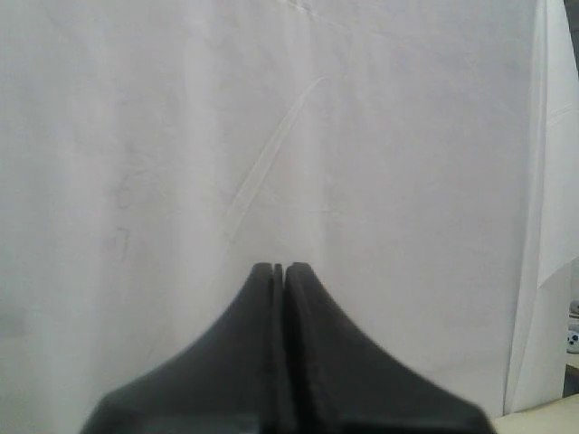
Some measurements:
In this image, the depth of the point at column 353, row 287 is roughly 77.8 cm.
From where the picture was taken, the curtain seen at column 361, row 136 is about 77.9 cm away.
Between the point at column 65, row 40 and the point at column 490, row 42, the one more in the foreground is the point at column 65, row 40.
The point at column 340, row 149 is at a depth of 76.4 cm.
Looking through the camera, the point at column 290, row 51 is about 72.9 cm away.
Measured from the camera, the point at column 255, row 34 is 70.5 cm away.
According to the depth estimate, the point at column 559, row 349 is 95.7 cm from the camera.
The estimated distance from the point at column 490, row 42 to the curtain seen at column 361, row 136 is 34.7 cm.
